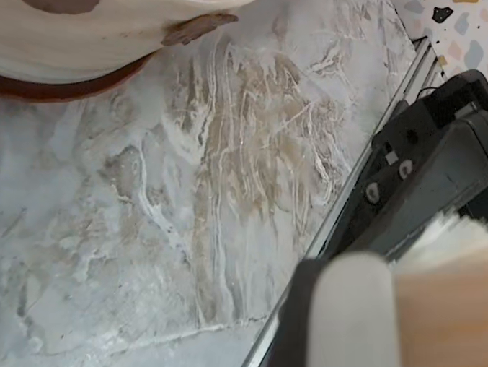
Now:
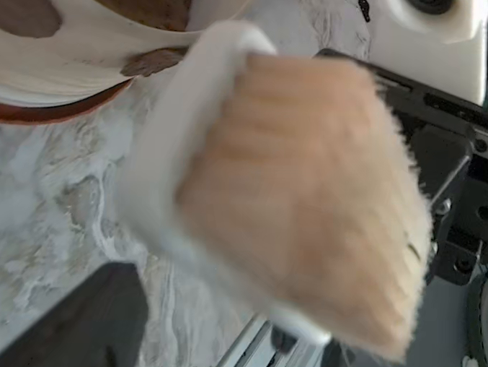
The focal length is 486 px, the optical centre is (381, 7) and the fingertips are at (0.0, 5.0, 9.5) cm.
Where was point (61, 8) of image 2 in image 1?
out of view
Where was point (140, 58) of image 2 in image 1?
[179, 27]
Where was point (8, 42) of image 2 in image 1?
[42, 20]
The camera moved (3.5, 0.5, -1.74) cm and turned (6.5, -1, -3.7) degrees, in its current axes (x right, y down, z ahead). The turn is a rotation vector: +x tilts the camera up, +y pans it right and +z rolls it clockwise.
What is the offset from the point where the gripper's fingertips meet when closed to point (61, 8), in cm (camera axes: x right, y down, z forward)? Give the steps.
Same point in image 1: out of view, so can't triangulate
Depth ≈ 24.0 cm
Right of the camera = (x - centre x) * depth / focal length = (61 - 381) * 24.0 / 486 = -15.8 cm
Down from the camera = (y - centre y) * depth / focal length = (8 - 7) * 24.0 / 486 = 0.0 cm
From the fingertips = (right, down, depth) - fingertips = (-15.8, 0.0, 24.0) - (0.0, 5.0, 9.5) = (-15.8, -5.0, 14.5) cm
If I closed now, would that point be between the fingertips? no
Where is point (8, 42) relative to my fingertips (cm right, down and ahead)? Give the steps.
Same point in image 1: (42, 20)
Lens distortion: small
Without the rotation = (42, 20) rotated by (-6.5, 1, 3.7) degrees = (50, 53)
Parallax in x = 50 - 8 = 42 px
Pixels from centre = 50 - 381 = -331 px
Depth = (focal length * move right - pixels from centre * move ahead) / parallax = (486 * 3.5 - (-331) * (-1.74)) / 42 = (1701 - 575.94) / 42 = 1125.06 / 42 = 26.8 cm
Right of the camera ≈ -20.6 cm
Down from the camera ≈ 1.7 cm
From the fingertips = (right, down, depth) - fingertips = (-20.6, 1.7, 26.8) - (0.0, 5.0, 9.5) = (-20.6, -3.3, 17.3) cm
If I closed now, would that point be between the fingertips? no
